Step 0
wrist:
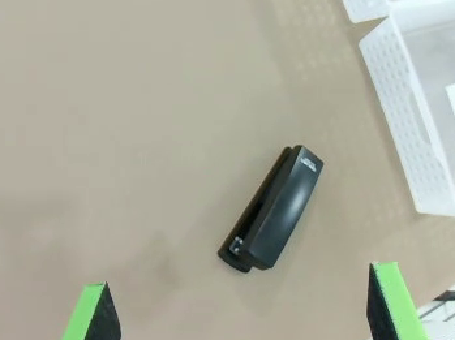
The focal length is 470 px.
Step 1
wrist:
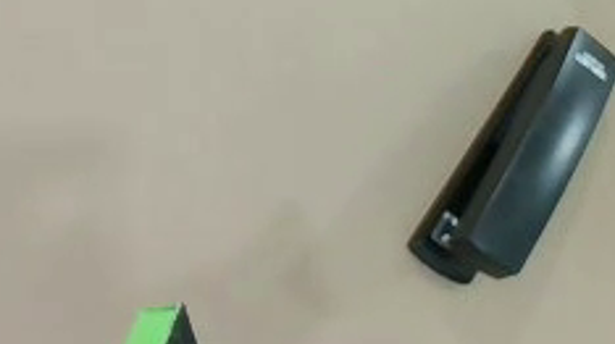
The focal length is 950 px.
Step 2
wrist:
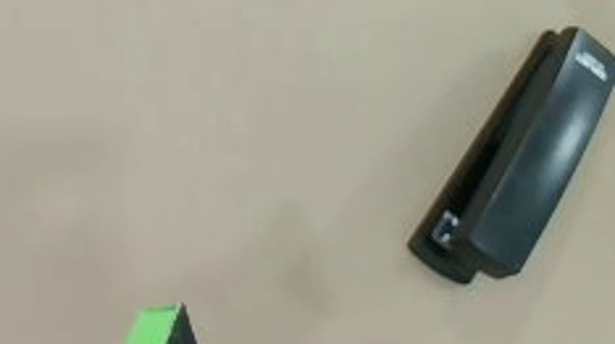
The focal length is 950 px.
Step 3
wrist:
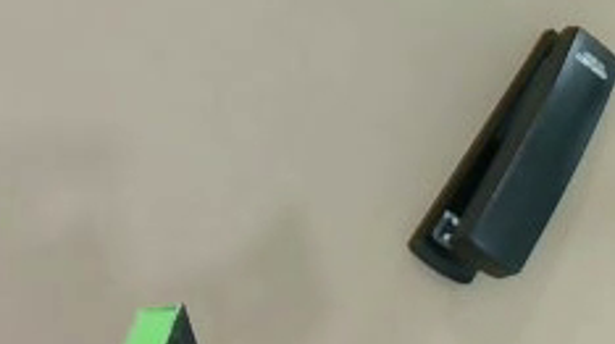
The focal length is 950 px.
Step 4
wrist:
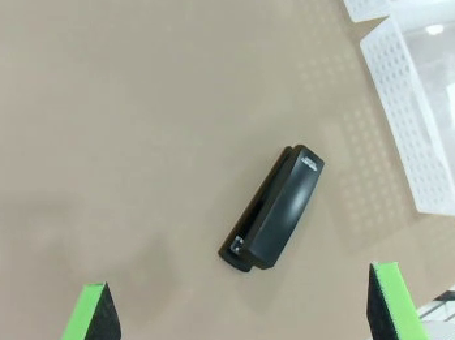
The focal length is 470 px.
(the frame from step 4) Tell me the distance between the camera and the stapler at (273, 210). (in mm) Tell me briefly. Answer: The depth of the stapler at (273, 210) is 377 millimeters.
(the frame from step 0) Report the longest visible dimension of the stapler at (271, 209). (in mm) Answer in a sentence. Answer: The longest measurement of the stapler at (271, 209) is around 120 millimeters.
